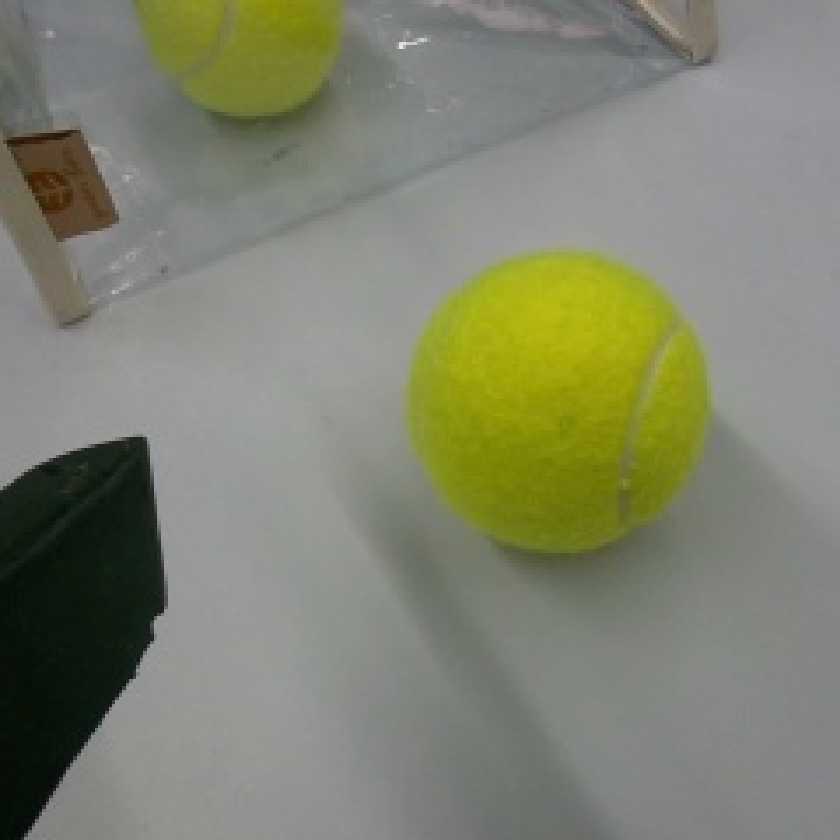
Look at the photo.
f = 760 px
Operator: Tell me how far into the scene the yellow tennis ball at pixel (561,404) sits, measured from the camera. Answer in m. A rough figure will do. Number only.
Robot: 0.14
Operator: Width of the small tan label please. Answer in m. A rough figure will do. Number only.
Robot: 0.02
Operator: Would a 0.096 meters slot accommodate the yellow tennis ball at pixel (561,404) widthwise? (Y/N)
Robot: Y
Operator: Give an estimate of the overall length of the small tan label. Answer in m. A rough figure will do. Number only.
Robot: 0.03
